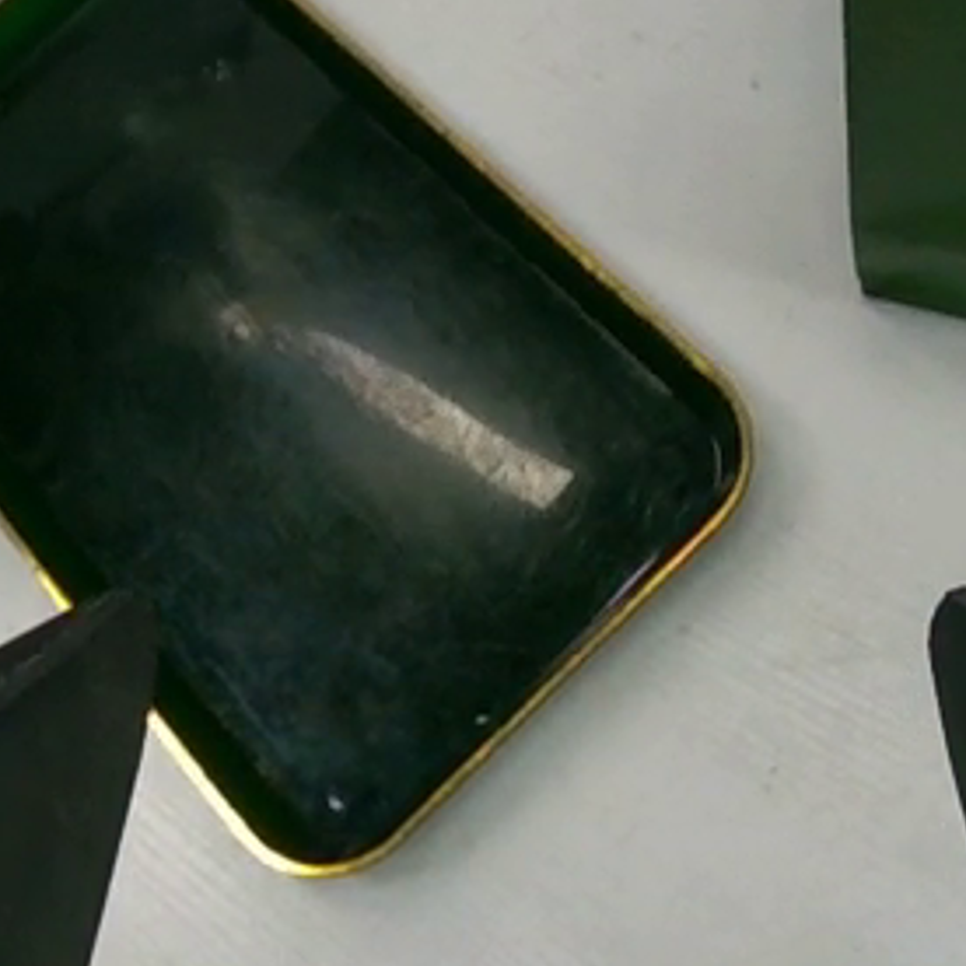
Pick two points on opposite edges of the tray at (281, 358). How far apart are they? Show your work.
Actual size ≈ 18.3 cm
Edges: (40, 564), (475, 164)
Size in pixels = sqrt((475 - 40)^2 + (564 - 164)^2) = 591 px
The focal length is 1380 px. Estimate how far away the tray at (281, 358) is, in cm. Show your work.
Distance from the camera = focal length * actual size / size in pixels = 1380 * 18.3 / 591 = 42.7 cm
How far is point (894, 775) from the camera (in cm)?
36.5
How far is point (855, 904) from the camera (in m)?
0.357
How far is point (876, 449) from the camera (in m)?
0.393
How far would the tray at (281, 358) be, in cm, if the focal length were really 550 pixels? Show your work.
Distance from the camera = focal length * actual size / size in pixels = 550 * 18.3 / 591 = 17.0 cm
